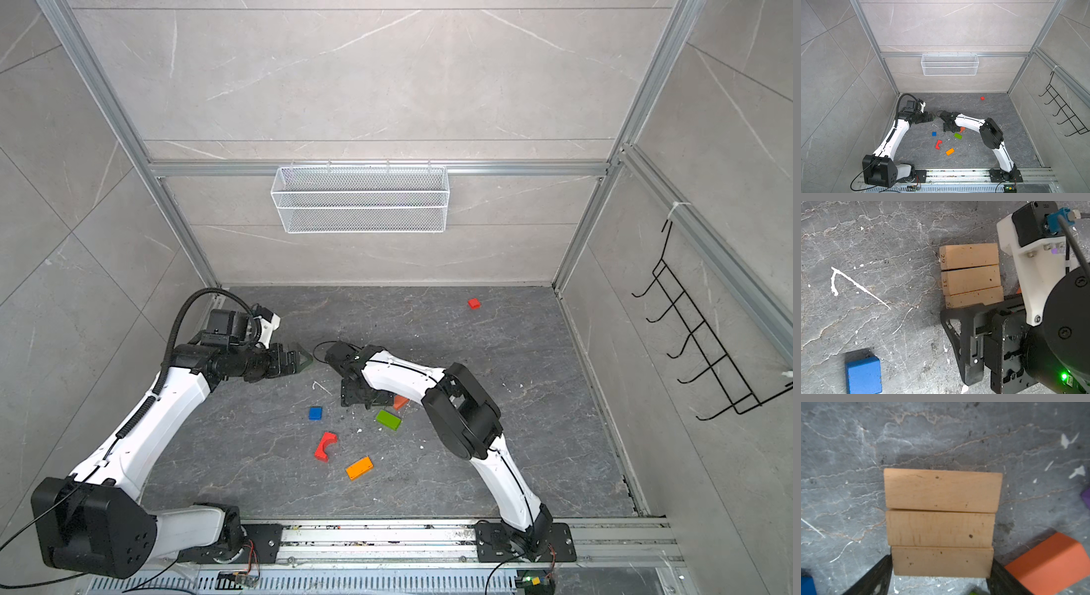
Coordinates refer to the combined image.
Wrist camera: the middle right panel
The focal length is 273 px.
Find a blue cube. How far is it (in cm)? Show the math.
Pixel: (863, 377)
Edge pixels: (846, 379), (881, 377)
Size in the image = sqrt((881 - 846)^2 + (379 - 377)^2) = 35 px
Real size ≈ 3.1 cm
Distance from the camera = focal length * real size / size in the image = 273 * 3.1 / 35 = 24.2 cm
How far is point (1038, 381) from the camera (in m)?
0.221
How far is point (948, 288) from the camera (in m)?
0.301
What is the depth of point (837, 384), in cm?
25.4
